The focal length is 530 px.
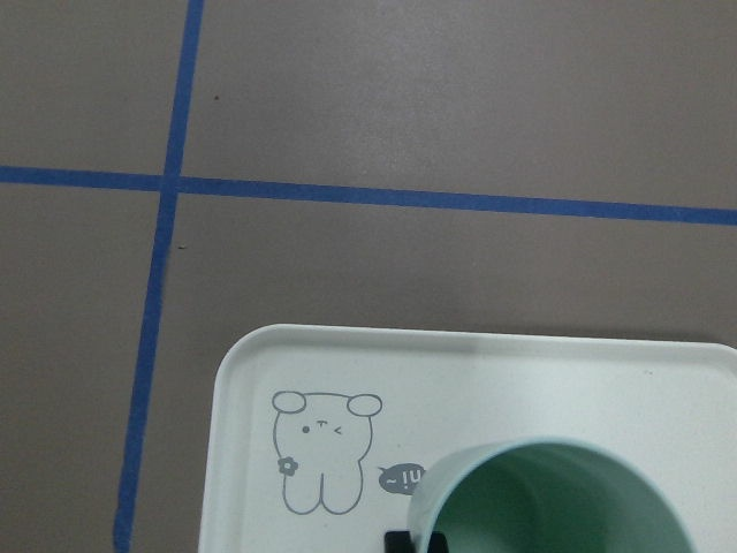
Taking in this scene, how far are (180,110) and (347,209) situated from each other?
11.1cm

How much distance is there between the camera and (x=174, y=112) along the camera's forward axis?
0.987ft

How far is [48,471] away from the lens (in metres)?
0.264

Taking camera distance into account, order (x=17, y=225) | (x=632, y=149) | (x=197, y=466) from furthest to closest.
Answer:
1. (x=632, y=149)
2. (x=17, y=225)
3. (x=197, y=466)

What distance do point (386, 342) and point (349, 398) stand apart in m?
0.034

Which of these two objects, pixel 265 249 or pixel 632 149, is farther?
pixel 632 149

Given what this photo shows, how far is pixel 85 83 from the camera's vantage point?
0.302 metres

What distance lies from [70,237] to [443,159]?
0.209 m

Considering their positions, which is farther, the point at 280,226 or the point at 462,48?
the point at 462,48

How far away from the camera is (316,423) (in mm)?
271

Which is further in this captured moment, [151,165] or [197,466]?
[151,165]

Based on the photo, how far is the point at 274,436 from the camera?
0.882 feet

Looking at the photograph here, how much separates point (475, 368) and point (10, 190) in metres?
0.269

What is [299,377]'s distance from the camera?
0.902ft

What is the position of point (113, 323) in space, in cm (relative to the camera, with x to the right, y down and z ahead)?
(-13.4, 2.6, 27.9)

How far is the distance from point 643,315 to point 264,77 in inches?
9.91

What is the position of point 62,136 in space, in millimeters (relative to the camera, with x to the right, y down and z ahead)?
(-171, -77, 296)

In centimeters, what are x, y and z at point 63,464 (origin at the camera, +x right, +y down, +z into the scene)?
(-15.2, 9.5, 26.5)

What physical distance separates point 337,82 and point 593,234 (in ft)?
0.558

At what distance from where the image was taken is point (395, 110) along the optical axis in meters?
0.307

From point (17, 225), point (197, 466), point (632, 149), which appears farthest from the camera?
point (632, 149)

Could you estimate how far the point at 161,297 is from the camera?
0.282 metres

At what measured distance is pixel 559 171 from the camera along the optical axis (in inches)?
12.01
